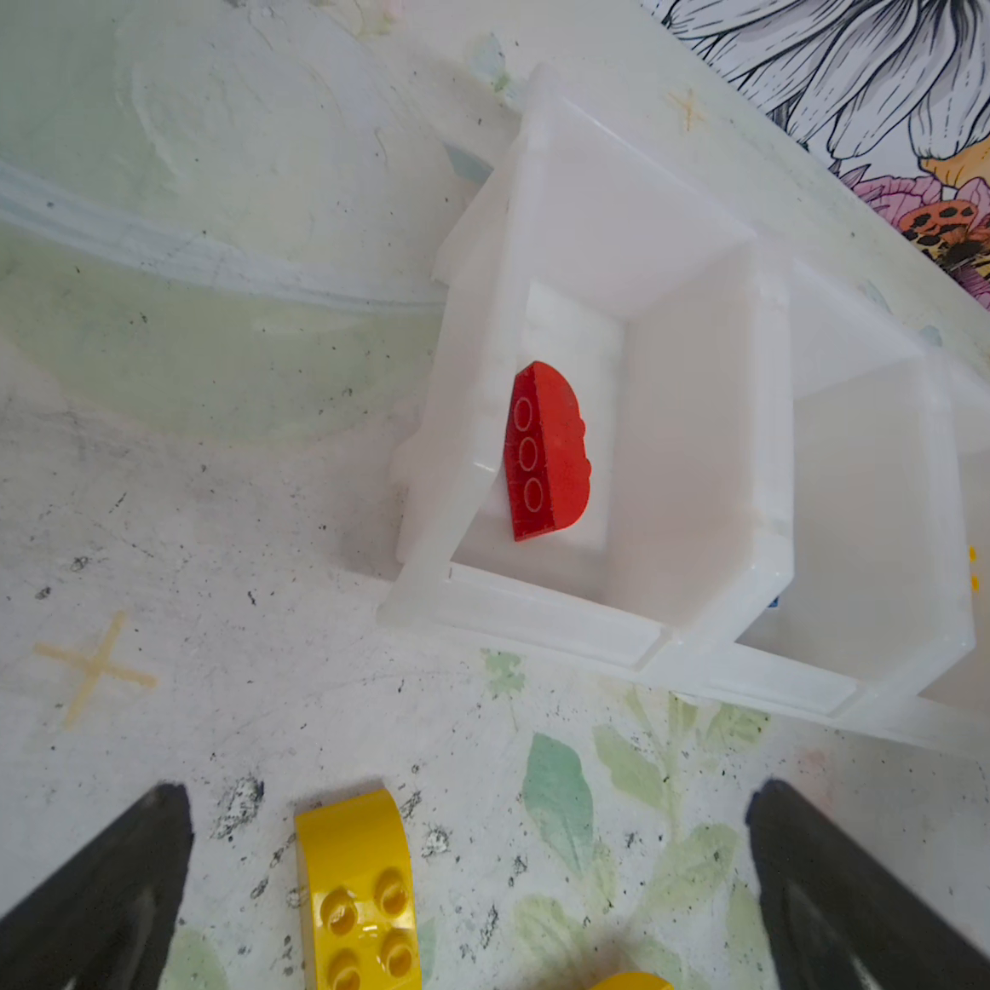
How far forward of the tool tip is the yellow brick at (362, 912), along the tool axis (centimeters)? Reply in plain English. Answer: The fingertips would come level with the yellow brick at (362, 912) after a forward move of 4.1 centimetres.
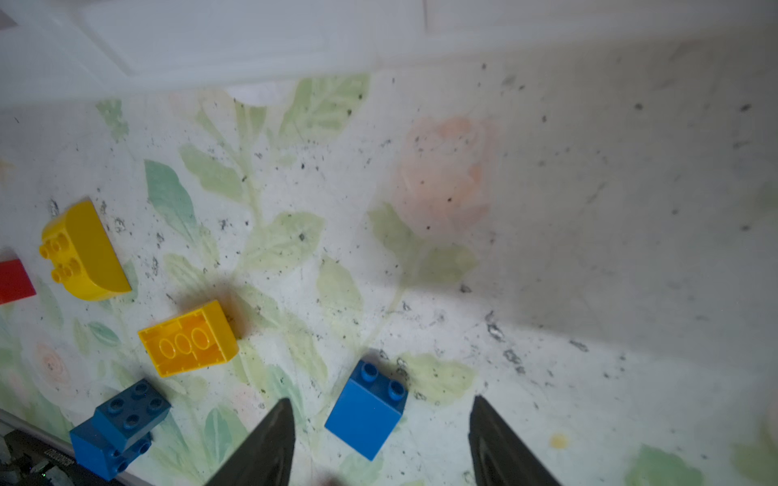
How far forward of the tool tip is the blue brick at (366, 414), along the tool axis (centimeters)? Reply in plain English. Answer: The fingertips would come level with the blue brick at (366, 414) after a forward move of 3.0 centimetres.
